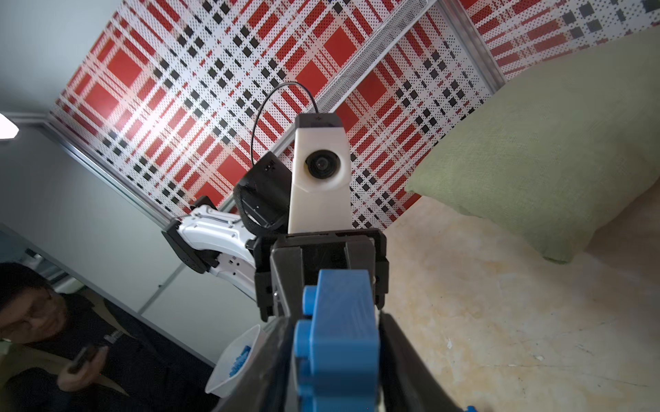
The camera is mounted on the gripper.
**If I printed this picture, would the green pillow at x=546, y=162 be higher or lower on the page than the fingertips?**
higher

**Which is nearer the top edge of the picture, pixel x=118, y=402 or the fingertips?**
the fingertips

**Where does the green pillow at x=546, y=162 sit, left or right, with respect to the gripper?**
right

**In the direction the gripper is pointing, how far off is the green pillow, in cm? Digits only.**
23.8

